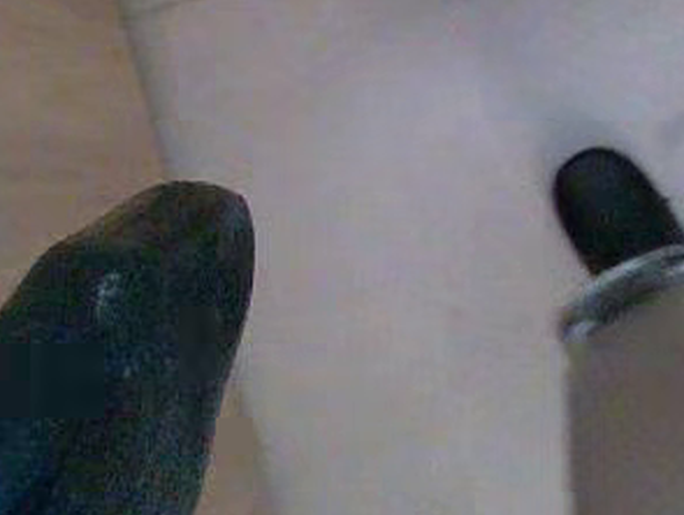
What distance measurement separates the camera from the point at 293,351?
0.678m

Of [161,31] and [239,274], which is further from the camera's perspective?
[161,31]

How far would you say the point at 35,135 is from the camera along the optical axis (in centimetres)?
49.0

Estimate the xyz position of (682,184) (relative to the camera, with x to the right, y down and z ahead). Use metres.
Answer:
(0.234, -0.050, 0.625)

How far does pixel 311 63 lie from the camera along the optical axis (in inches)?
25.53

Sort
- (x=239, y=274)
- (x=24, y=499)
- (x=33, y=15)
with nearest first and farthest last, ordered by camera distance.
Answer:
(x=24, y=499) → (x=239, y=274) → (x=33, y=15)

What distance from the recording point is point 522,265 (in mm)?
649

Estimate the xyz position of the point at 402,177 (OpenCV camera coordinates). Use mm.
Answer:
(42, -56, 652)

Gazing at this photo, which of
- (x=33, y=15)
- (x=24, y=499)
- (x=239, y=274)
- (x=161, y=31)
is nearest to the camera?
(x=24, y=499)

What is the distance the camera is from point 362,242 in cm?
66.2

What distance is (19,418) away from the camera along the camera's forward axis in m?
0.065

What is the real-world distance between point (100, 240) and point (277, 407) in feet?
2.008

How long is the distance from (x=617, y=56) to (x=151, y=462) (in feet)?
1.959

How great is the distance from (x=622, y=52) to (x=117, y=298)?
0.600 m

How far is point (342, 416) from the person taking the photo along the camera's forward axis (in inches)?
26.78

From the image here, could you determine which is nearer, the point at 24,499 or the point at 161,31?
the point at 24,499

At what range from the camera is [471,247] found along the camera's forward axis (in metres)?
0.653

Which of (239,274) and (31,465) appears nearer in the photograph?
(31,465)

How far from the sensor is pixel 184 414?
0.285ft

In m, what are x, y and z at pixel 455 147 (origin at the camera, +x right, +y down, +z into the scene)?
(0.078, -0.076, 0.644)

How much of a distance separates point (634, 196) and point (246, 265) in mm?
541

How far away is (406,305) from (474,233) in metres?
0.069
